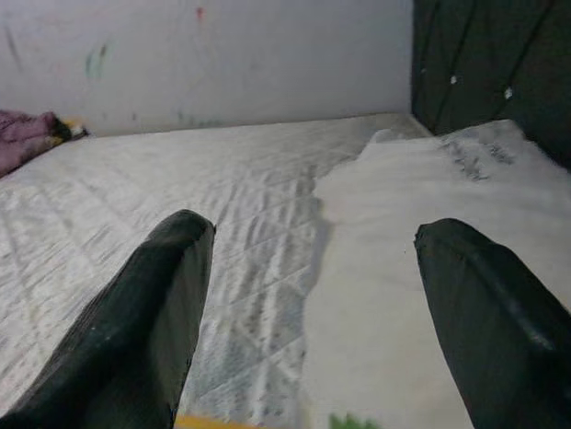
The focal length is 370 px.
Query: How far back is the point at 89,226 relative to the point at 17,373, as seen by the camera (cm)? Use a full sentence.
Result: The distance from the camera to the point at 89,226 minus the distance to the point at 17,373 comes out to 33.1 cm.
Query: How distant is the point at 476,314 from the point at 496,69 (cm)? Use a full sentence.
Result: The direct distance between the point at 496,69 and the point at 476,314 works out to 69.6 cm.
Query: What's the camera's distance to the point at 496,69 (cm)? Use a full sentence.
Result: The photo places the point at 496,69 at a depth of 63.2 cm.
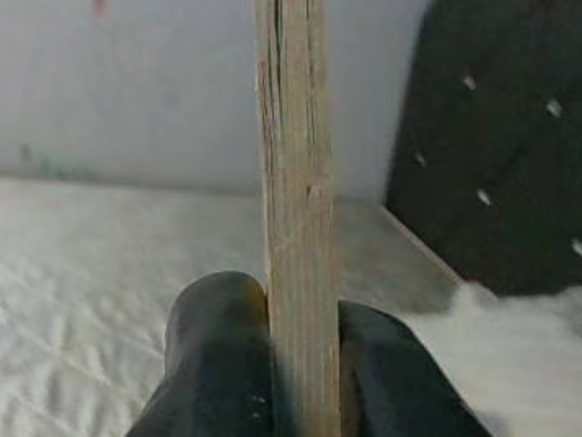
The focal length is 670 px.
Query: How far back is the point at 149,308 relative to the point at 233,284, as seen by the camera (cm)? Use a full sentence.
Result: The distance from the camera to the point at 149,308 minus the distance to the point at 233,284 comes out to 89.0 cm.
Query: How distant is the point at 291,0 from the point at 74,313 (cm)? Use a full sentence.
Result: The direct distance between the point at 74,313 and the point at 291,0 works out to 91.2 cm.
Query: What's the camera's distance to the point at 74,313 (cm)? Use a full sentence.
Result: The photo places the point at 74,313 at a depth of 92.6 cm.
